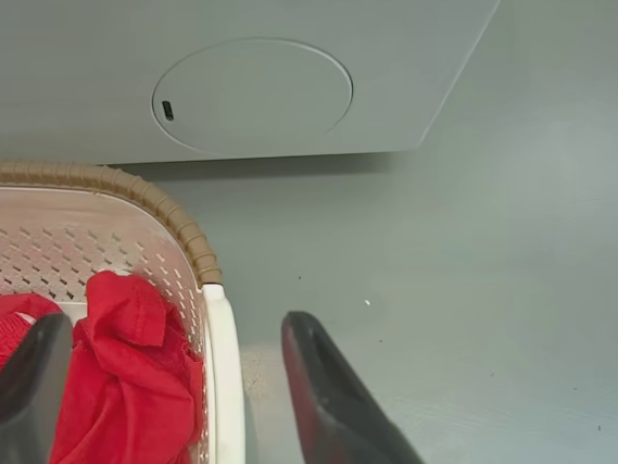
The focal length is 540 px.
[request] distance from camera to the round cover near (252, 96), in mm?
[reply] It's roughly 305 millimetres from the lens.
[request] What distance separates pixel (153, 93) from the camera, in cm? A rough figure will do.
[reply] The depth is 29 centimetres.
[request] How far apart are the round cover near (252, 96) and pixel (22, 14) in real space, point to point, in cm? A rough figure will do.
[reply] It's about 12 centimetres.
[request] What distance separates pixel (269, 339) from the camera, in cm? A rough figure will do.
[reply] It's about 32 centimetres away.
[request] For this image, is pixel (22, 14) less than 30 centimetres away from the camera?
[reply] Yes.
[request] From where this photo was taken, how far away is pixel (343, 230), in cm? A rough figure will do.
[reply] About 36 centimetres from the camera.
